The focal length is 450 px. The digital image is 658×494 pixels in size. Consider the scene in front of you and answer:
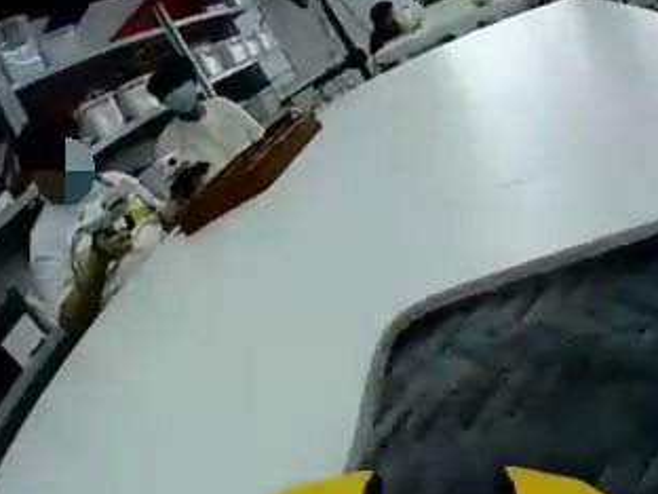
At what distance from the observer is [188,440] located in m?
0.284

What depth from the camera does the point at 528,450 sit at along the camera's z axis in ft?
0.444

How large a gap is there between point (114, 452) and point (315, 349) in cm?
22.9

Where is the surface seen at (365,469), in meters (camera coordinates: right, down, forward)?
(0.012, 0.095, 0.174)

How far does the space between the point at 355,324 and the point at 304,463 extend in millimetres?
101

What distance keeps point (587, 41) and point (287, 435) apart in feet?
2.237

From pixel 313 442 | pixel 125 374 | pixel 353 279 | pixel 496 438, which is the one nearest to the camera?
pixel 496 438

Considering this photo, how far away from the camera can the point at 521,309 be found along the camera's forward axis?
0.197 m

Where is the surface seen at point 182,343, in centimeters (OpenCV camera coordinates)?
(-15.6, 9.5, 44.0)

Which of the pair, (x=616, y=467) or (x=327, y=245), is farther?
(x=327, y=245)

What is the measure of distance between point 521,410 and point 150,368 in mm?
400

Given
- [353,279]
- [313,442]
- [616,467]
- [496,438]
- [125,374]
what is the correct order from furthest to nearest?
[125,374]
[353,279]
[313,442]
[496,438]
[616,467]

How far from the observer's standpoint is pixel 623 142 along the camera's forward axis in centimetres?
26.7

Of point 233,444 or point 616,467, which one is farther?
point 233,444

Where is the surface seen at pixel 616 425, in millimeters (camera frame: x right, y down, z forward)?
(96, 62, 120)

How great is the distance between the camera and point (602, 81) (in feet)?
1.271

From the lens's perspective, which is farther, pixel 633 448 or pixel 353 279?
pixel 353 279

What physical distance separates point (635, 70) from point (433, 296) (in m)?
0.363

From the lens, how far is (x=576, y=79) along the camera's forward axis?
43.1 cm

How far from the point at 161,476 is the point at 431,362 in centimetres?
20.9

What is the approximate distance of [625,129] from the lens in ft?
0.915

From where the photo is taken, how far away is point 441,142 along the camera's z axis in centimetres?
48.3

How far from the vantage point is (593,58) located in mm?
472
